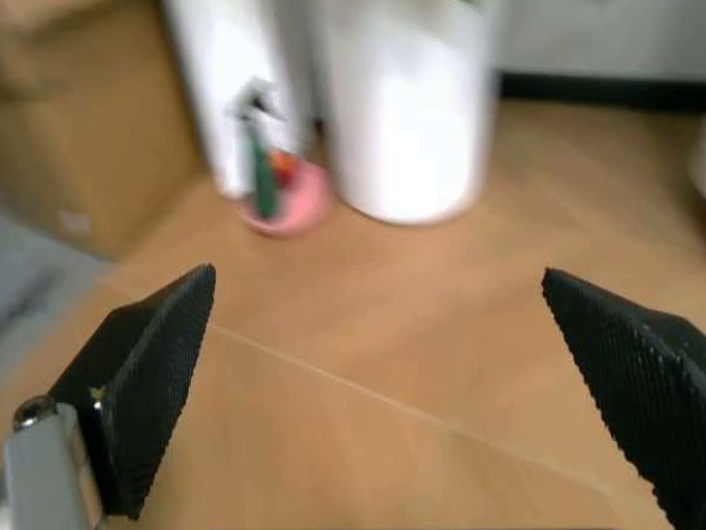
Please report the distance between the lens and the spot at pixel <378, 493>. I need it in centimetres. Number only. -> 52.8
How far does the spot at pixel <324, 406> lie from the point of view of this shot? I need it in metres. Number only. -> 0.614
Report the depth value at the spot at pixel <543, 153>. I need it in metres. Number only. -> 0.940
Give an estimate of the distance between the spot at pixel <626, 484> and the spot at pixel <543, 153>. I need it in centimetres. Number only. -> 60.9
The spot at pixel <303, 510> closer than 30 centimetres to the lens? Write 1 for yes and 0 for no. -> 0
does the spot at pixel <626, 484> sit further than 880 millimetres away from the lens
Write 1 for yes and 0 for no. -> 0
